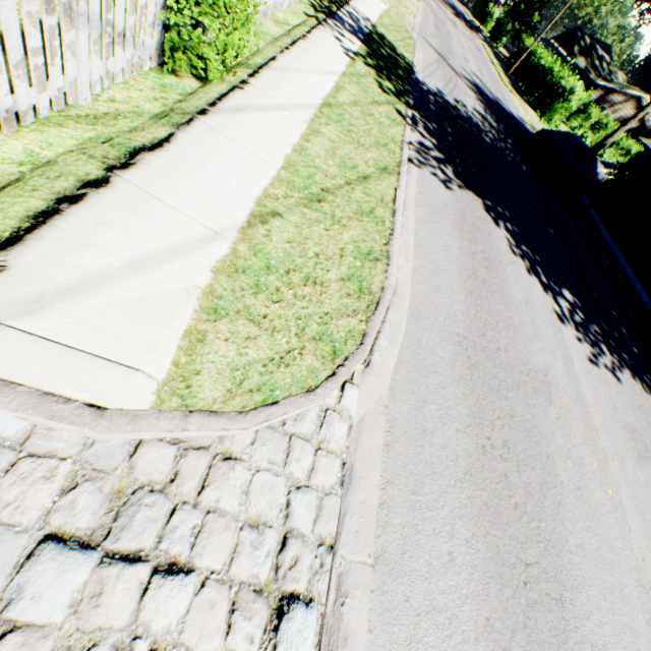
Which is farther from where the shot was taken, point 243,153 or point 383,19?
point 383,19

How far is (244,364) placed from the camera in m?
2.78

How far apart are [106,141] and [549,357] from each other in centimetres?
731

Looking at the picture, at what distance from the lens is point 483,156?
36.6ft

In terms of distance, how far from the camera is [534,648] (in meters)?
2.91

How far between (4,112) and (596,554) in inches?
297

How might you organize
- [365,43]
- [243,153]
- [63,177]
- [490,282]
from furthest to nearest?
1. [365,43]
2. [490,282]
3. [243,153]
4. [63,177]

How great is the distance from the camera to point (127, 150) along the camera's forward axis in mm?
3301

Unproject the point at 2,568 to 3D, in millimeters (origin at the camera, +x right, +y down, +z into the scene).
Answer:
(-1611, 1210, 1624)

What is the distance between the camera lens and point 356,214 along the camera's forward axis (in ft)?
16.1

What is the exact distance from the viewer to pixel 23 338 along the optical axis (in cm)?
211

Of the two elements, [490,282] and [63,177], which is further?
[490,282]

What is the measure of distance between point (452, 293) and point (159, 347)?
450 centimetres

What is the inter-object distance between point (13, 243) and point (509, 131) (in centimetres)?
2035

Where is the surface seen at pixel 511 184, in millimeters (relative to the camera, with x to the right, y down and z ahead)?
(6336, -4808, 11109)

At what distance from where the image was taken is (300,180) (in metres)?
4.60

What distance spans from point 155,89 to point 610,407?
919cm

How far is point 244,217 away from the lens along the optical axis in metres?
3.67

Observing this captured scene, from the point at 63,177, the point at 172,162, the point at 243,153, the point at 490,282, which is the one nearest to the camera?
the point at 63,177

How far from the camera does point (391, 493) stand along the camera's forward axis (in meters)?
2.96

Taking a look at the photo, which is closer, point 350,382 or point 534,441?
point 350,382

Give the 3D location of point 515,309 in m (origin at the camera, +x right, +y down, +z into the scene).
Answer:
(3.66, -0.30, 6.29)

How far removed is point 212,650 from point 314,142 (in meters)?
6.01
